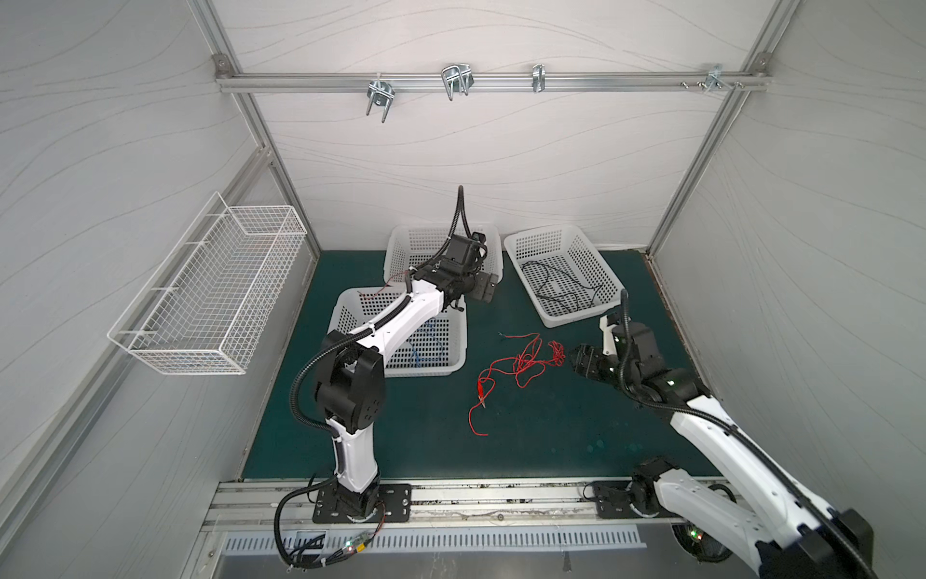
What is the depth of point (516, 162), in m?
0.998
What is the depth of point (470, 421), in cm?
86.9
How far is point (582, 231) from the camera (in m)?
1.173
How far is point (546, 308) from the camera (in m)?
1.085
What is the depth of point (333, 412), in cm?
52.2
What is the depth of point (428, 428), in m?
0.871
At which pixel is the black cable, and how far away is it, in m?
(558, 284), 1.143 m
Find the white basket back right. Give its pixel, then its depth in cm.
(560, 276), 117.1 cm
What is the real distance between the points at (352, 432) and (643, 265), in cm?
108.3
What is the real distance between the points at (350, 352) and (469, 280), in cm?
32.0
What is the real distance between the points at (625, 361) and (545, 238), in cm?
64.9
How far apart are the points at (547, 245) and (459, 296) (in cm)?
60.5
